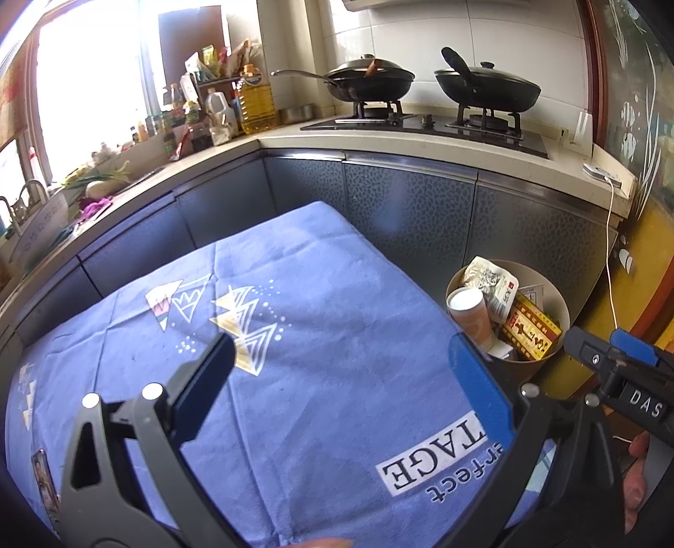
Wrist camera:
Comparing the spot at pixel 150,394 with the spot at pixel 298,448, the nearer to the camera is the spot at pixel 150,394.
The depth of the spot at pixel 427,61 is 0.765 m.
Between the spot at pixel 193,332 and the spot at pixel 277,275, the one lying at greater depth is the spot at pixel 277,275.
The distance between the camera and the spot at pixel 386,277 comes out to 0.334 m.
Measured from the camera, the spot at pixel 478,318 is 0.310 m away.
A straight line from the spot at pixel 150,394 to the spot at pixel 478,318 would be 0.353 m long.
